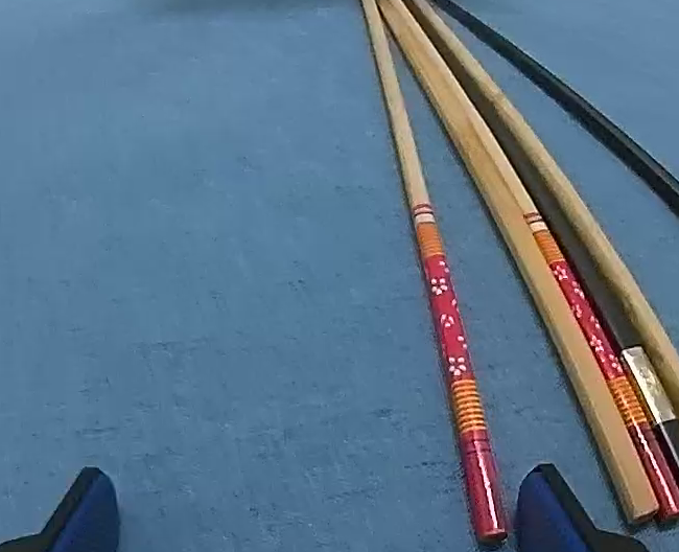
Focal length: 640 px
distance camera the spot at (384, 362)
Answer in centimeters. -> 14 cm
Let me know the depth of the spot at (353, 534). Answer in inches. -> 5 in
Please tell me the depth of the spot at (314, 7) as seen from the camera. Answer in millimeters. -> 257 mm
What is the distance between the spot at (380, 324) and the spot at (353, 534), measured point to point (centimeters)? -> 5 cm
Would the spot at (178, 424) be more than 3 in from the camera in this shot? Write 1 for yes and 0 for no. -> 1
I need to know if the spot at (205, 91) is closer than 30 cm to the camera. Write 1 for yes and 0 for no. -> 1
